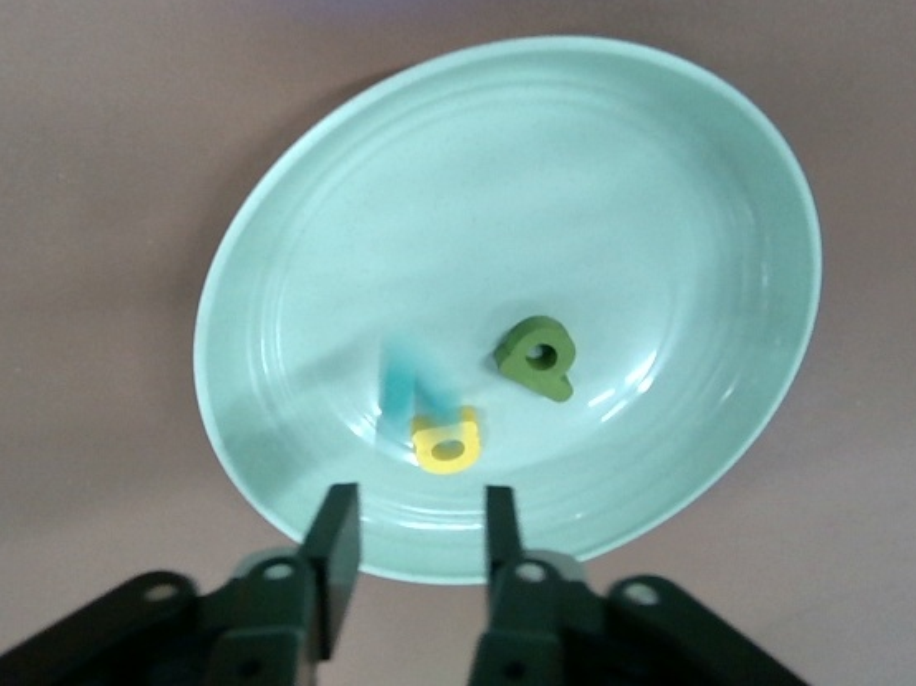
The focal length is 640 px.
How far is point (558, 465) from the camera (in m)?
0.25
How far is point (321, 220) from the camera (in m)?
0.18
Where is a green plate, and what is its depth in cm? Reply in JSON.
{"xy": [511, 291], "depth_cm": 21.3}
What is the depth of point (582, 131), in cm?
18.9
